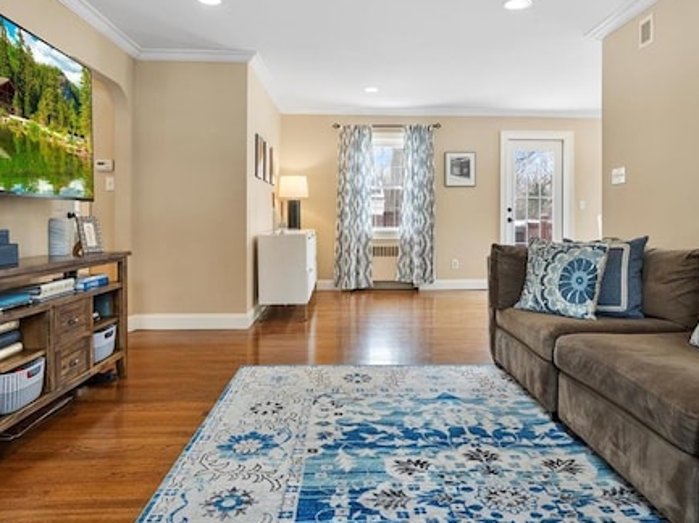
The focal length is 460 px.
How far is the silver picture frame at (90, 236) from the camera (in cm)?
276.1
